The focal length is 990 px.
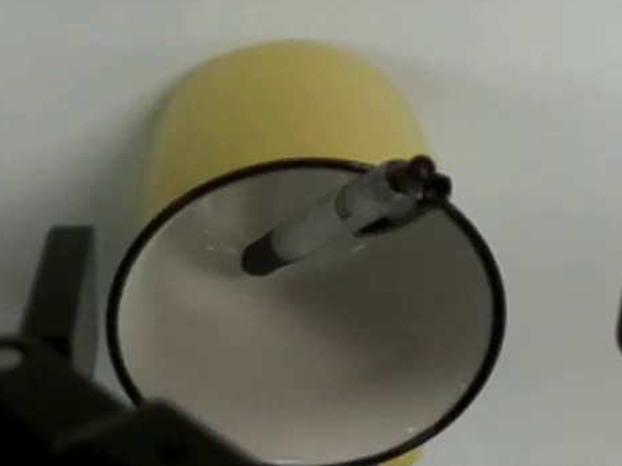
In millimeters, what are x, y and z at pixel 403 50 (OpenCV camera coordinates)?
(28, -56, 302)

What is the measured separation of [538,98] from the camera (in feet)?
1.04

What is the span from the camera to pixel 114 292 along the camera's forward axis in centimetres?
23.6

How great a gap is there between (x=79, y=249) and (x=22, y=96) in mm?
172

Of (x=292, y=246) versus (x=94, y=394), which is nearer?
(x=94, y=394)

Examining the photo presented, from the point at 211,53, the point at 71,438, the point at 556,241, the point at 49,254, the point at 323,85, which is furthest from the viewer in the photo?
the point at 556,241

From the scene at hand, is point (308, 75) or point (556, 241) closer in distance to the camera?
point (308, 75)

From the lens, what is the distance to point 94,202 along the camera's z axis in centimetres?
32.2

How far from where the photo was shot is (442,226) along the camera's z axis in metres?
0.24

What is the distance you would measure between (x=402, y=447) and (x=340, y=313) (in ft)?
0.16

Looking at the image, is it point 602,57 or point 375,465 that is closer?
point 375,465

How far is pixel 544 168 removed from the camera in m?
0.33

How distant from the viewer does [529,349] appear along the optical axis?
0.37 metres

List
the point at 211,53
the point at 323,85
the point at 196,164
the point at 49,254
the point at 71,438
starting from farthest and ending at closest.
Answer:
the point at 211,53
the point at 323,85
the point at 196,164
the point at 49,254
the point at 71,438

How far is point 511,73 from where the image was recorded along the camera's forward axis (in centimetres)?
31.0

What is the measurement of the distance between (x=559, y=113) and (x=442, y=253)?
9.1 centimetres

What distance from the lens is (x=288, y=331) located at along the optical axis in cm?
29.4

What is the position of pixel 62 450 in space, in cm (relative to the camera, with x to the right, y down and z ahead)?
(-2.3, 2.0, 9.3)

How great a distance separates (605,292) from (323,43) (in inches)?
5.38

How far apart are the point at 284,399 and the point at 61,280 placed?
0.15 m

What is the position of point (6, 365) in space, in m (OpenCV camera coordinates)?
(-0.035, 0.015, 0.111)

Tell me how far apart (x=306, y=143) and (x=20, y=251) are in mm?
146

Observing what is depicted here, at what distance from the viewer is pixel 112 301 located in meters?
0.24
